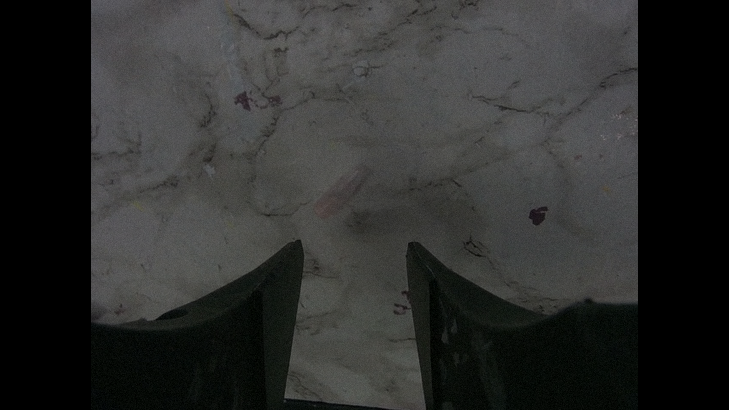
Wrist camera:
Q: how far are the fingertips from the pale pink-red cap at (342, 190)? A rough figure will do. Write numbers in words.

four centimetres

